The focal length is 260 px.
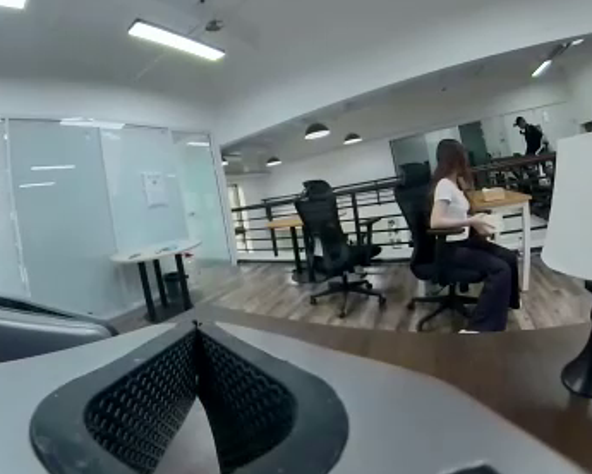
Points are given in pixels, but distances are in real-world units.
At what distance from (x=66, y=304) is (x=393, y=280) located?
3419 millimetres

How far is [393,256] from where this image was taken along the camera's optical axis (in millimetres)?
3516

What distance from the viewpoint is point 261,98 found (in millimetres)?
3623

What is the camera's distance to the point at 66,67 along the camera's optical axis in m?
1.734

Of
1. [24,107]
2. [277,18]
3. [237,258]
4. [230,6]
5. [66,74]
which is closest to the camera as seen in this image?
[24,107]

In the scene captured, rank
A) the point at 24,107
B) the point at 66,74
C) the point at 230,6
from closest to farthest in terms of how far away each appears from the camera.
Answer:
1. the point at 24,107
2. the point at 66,74
3. the point at 230,6

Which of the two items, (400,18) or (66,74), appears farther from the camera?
(400,18)

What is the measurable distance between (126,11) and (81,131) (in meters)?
1.520

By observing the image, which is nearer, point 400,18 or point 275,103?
point 400,18

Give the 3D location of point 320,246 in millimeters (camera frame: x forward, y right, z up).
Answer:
(2328, 205, -81)

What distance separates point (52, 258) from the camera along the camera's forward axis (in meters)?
1.810

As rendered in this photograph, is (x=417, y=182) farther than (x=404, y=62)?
No

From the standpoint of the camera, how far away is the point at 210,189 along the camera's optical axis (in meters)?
3.939

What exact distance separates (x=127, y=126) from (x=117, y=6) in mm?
1470

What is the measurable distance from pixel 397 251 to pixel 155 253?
2.965m

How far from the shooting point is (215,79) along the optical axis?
385.9 centimetres

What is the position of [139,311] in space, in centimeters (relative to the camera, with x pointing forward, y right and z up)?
(268.9, -177.0, -96.3)

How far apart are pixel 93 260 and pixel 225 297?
158.6cm

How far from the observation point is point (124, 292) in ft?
8.459

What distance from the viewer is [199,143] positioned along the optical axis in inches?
147.01

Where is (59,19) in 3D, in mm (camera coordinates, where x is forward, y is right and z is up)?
(1344, -2280, 2295)

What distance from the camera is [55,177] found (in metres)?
1.798

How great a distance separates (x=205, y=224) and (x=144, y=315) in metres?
1.689
